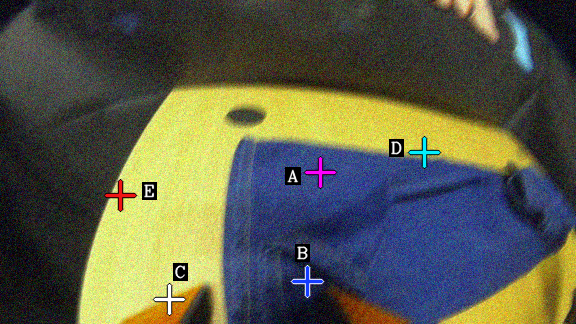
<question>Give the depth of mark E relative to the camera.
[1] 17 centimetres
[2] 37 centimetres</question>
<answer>[1] 17 centimetres</answer>
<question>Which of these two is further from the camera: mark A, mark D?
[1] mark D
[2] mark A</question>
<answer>[1] mark D</answer>
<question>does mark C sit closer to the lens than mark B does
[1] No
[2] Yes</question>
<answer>[2] Yes</answer>
